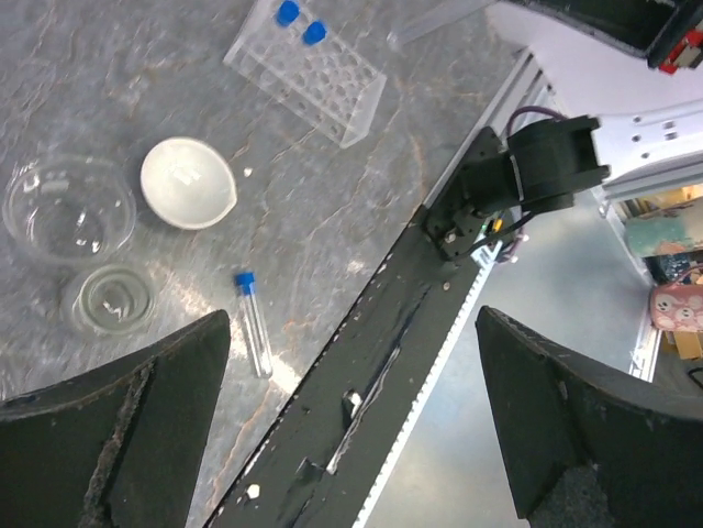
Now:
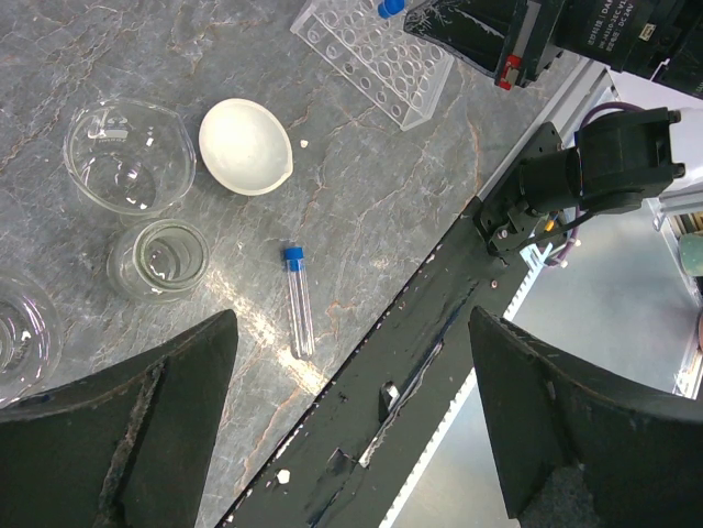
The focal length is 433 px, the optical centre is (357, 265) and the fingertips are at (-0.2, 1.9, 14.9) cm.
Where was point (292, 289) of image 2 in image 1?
[247, 313]
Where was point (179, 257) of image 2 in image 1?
[132, 295]
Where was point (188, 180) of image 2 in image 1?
[132, 223]
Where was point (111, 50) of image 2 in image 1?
[47, 102]
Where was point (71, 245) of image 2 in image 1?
[23, 294]
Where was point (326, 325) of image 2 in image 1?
[284, 343]
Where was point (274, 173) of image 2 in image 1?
[218, 204]
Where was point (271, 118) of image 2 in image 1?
[212, 152]
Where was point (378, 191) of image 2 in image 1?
[325, 210]
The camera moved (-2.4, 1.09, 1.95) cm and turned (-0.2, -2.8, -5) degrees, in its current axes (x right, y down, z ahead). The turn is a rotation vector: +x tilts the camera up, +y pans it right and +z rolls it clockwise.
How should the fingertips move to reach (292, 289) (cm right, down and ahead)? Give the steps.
Match in image 1: (247, 313)
Lens distortion: small
Corrected for the turn = (247, 313) rotated by (0.2, 2.8, 5) degrees = (266, 302)
Disparity in x = 266 - 292 = -26 px
Pixels from centre = 266 - 357 = -91 px
Depth = (focal length * move right - pixels from centre * move ahead) / disparity = (433 * (-2.4) - (-91) * 1.95) / (-26) = (-1039.2 - (-177.45)) / (-26) = -861.75 / (-26) = 33.1 cm
Right of the camera = (x - centre x) * depth / focal length = (292 - 357) * 33.1 / 433 = -5.0 cm
Down from the camera = (y - centre y) * depth / focal length = (289 - 265) * 33.1 / 433 = 1.8 cm
Offset = (right, down, depth) - fingertips = (-5.0, 1.8, 33.1) - (-0.2, 1.9, 14.9) = (-4.8, -0.1, 18.2) cm
Is that point where the fingertips would close? no
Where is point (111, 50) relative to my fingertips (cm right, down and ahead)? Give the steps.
Match in image 1: (47, 102)
Lens distortion: small
Corrected for the turn = (47, 102) rotated by (0.2, 2.8, 5) degrees = (92, 81)
Disparity in y = 81 - 50 = 31 px
Pixels from centre = 81 - 265 = -184 px
Depth = (focal length * move down - pixels from centre * move ahead) / disparity = (433 * 1.09 - (-184) * 1.95) / 31 = (471.97 - (-358.8)) / 31 = 830.77 / 31 = 26.8 cm
Right of the camera ~ -15.5 cm
Down from the camera ~ -13.6 cm
Offset = (right, down, depth) - fingertips = (-15.5, -13.6, 26.8) - (-0.2, 1.9, 14.9) = (-15.3, -15.5, 11.9) cm
Is that point where the fingertips would close? no
